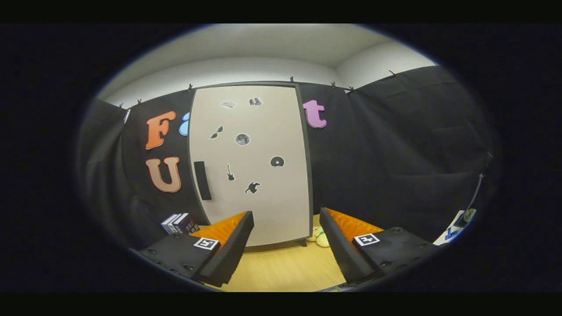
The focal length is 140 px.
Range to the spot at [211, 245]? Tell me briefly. 69 mm.
